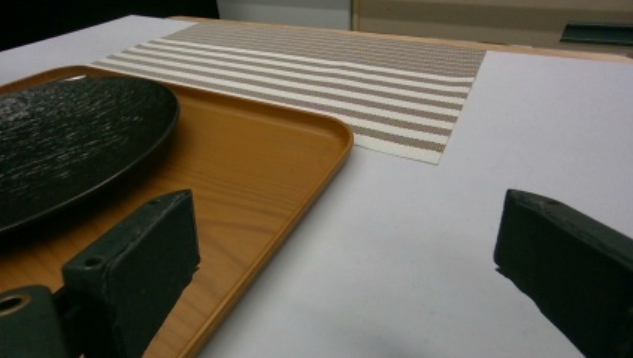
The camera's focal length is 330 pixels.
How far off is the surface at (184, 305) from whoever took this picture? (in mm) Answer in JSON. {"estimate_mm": 143}
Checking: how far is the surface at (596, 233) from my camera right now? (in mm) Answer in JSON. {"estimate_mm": 68}
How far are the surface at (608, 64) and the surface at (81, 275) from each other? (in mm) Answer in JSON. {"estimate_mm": 450}
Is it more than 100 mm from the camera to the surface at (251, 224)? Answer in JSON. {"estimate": true}
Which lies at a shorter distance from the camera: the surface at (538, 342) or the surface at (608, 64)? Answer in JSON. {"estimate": "surface at (538, 342)"}
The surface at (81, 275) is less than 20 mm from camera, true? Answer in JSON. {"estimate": false}
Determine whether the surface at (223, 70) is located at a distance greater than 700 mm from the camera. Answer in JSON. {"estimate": false}
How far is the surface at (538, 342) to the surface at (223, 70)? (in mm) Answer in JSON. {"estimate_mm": 362}
